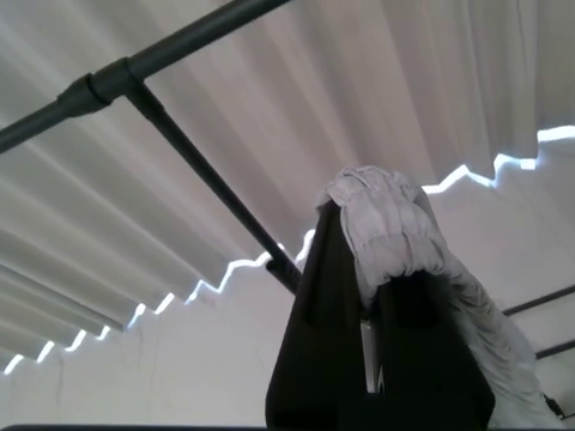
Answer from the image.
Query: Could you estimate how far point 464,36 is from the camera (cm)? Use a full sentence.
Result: From where the picture was taken, point 464,36 is about 103.5 centimetres away.
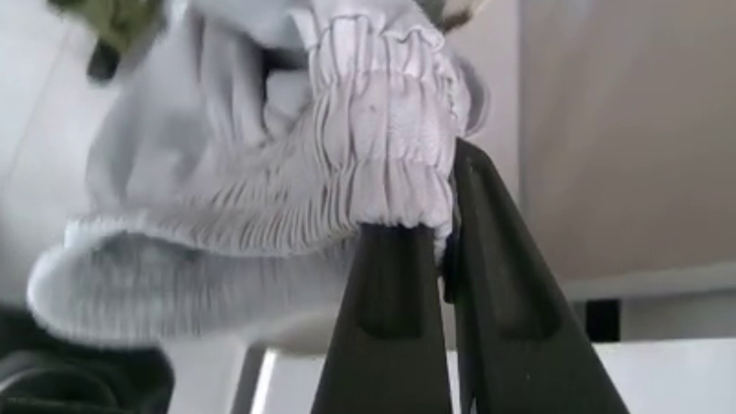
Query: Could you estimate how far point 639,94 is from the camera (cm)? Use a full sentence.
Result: From where the picture was taken, point 639,94 is about 117.4 centimetres away.
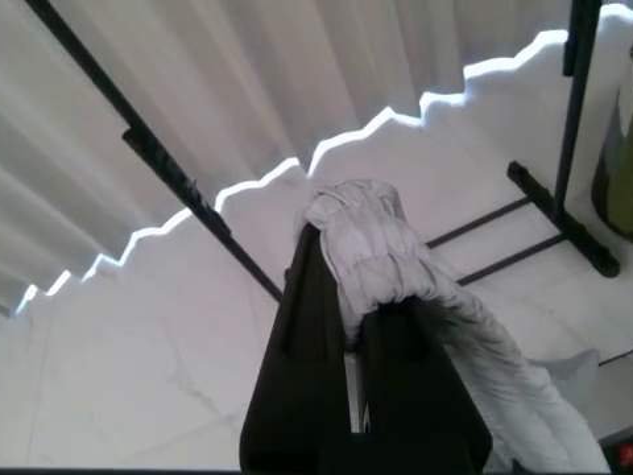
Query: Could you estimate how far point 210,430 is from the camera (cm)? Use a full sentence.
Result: From where the picture was taken, point 210,430 is about 109.3 centimetres away.
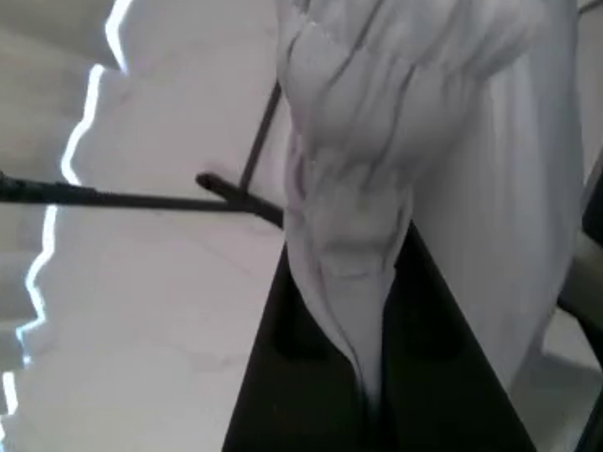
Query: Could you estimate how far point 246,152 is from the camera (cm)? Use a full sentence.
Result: From where the picture was taken, point 246,152 is about 121.2 centimetres away.
